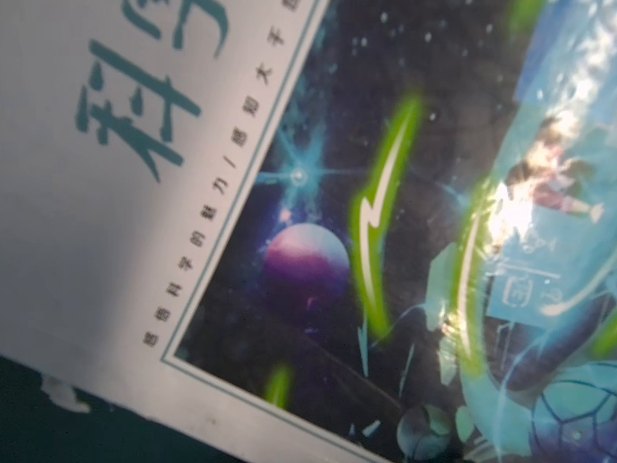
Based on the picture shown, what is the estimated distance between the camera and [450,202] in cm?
7.5

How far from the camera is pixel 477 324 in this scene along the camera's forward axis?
0.08 meters

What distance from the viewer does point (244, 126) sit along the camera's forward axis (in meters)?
0.08

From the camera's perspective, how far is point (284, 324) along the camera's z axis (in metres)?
0.09

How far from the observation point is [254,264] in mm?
83

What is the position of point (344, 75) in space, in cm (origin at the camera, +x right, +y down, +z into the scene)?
(0.8, -2.9, 7.2)

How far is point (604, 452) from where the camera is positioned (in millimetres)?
86

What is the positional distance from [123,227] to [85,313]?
2.2cm

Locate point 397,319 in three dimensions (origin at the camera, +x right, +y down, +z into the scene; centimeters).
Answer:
(2.2, 2.0, 8.3)

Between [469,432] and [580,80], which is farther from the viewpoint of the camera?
[469,432]

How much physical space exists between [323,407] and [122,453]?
2.03 inches

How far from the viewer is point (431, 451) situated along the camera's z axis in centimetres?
8.9

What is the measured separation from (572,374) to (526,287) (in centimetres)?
2.8

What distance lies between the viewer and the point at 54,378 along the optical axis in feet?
0.30

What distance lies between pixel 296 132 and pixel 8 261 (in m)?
0.07

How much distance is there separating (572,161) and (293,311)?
69mm

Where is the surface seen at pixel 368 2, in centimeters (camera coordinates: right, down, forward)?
(1.2, -4.0, 6.9)

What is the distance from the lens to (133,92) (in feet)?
0.25

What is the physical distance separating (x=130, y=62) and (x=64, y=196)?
30 mm
